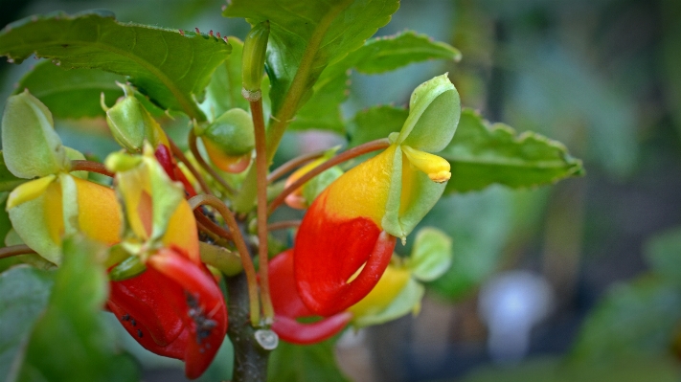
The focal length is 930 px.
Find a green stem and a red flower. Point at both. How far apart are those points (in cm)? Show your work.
Green stem: at (261, 208), depth: about 14.5 cm
Red flower: at (297, 307), depth: about 15.4 cm
Difference in the image plane: about 1.7 cm
Depth difference = 15.4 - 14.5 = 0.9 cm
Distance = sqrt(difference in the image plane^2 + depth difference^2) = sqrt(1.7^2 + 0.9^2) = 1.9 cm
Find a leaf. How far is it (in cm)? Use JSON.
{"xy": [366, 63], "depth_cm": 16.9}
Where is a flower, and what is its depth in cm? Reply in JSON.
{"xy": [375, 205], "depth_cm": 13.6}
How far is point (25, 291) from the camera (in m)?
0.127
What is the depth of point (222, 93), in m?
0.170
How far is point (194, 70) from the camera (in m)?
0.146
